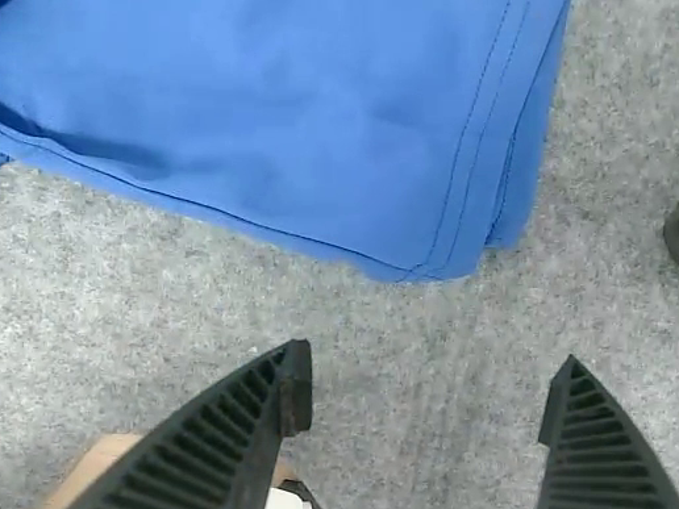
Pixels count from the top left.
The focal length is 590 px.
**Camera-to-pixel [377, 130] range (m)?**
0.215 metres

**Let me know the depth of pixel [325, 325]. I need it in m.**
0.226 metres

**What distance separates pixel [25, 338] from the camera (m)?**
0.221 metres

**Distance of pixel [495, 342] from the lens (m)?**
0.230 metres

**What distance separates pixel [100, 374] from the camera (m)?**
0.224 metres

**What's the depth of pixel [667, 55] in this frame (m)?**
0.220 metres

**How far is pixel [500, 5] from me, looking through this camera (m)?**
0.214 metres

